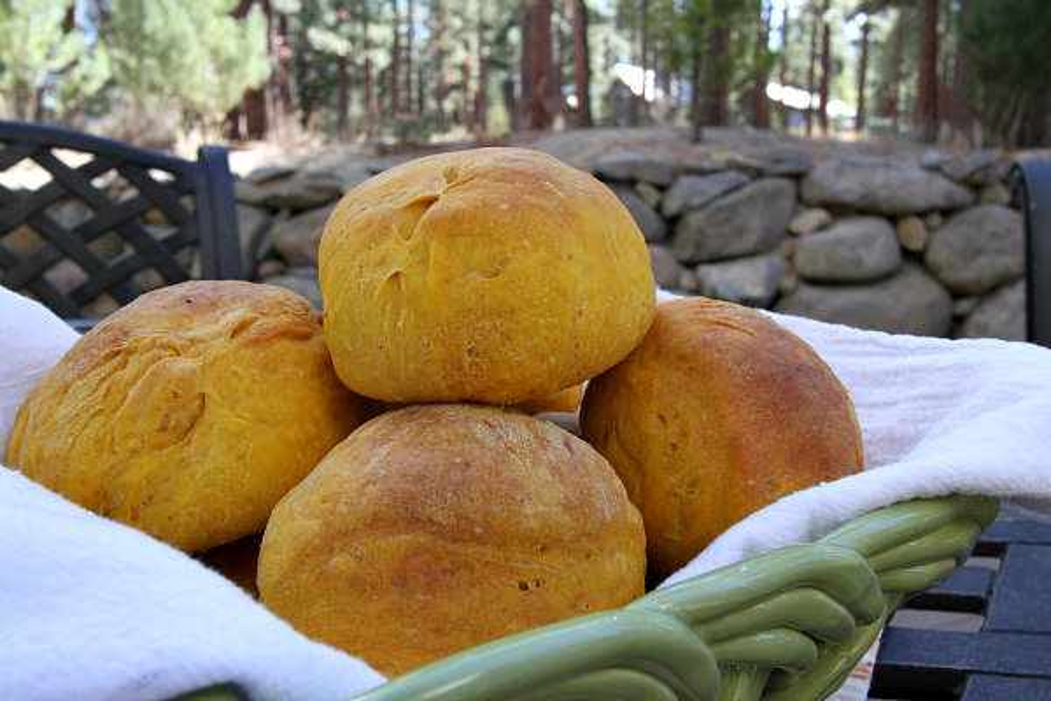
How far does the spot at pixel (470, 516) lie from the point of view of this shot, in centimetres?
The z-distance from the camera to the spot at pixel (470, 516) is 134cm.
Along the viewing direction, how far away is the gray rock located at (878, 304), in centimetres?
Measured from the camera, the gray rock located at (878, 304) is 330cm away.
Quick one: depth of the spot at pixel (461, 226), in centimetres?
Relative to the camera, the spot at pixel (461, 226) sits at a depth of 138cm.
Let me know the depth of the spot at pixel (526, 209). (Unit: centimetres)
The spot at pixel (526, 209) lies at roughly 138cm from the camera.
